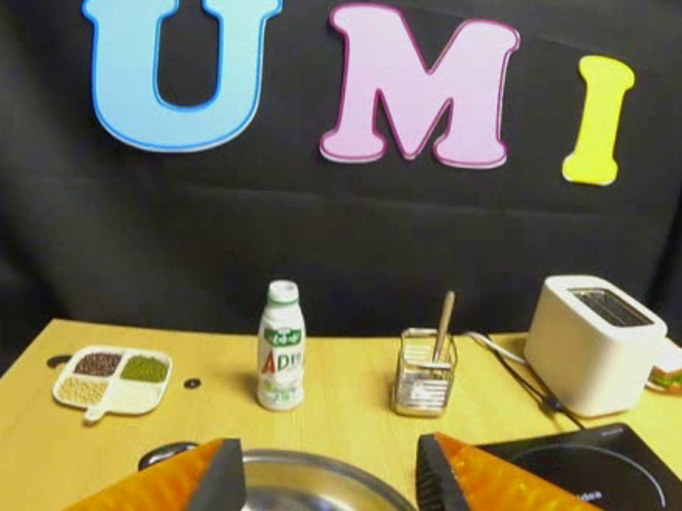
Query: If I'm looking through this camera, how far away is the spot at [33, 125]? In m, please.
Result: Roughly 0.687 m.
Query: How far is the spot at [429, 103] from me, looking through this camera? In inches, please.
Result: Roughly 32.2 in.
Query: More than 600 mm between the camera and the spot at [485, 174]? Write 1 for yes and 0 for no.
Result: 1
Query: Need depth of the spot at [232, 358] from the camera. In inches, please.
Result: Roughly 30.3 in.
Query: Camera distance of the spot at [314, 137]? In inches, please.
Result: Roughly 31.7 in.
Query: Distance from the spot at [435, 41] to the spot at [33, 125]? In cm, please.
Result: Roughly 71.4 cm.
